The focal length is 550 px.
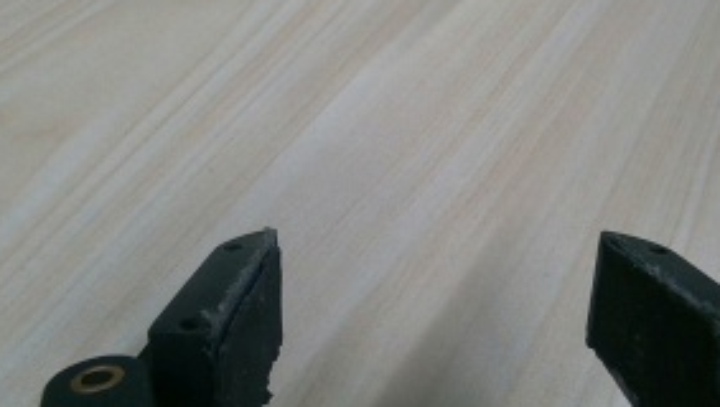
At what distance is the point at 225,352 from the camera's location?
0.068 meters

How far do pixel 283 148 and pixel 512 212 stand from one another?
66 millimetres

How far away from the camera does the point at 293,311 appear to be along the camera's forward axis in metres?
0.134

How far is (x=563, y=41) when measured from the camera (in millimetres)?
186

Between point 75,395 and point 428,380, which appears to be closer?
point 75,395

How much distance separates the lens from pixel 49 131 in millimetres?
154

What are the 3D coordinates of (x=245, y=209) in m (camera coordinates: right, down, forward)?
(-0.030, 0.002, 0.146)

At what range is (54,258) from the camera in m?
0.136

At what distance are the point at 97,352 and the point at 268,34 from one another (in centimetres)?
10.5

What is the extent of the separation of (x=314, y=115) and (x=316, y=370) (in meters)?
0.073

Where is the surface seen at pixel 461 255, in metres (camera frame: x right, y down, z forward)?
(0.027, 0.014, 0.144)

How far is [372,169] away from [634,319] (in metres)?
0.088

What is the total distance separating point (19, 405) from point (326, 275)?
72 millimetres

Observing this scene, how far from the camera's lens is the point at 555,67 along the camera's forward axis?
180 millimetres

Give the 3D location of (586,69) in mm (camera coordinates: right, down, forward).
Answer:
(75, -44, 180)

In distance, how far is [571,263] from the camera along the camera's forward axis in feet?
0.477

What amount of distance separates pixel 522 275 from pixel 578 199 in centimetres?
3.1

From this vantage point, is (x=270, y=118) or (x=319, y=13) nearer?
(x=270, y=118)

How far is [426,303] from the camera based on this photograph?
0.137 metres

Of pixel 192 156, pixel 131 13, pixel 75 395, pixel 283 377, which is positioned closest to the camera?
pixel 75 395

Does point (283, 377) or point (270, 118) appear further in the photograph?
point (270, 118)

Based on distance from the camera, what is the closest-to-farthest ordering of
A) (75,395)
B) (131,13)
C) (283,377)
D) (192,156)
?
(75,395)
(283,377)
(192,156)
(131,13)

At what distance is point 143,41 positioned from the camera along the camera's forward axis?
171 mm
